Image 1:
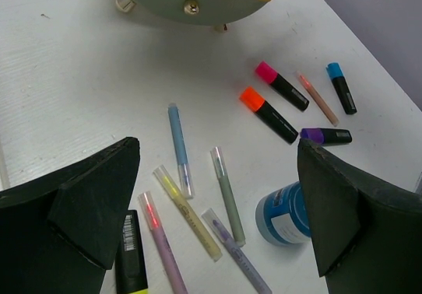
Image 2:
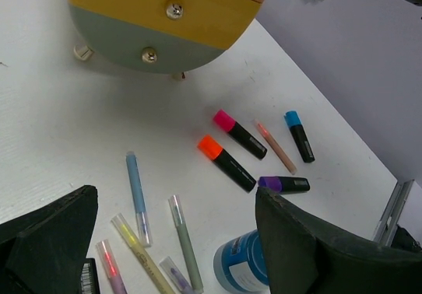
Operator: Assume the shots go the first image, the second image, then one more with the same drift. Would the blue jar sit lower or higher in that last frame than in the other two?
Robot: lower
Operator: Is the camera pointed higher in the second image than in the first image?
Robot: yes
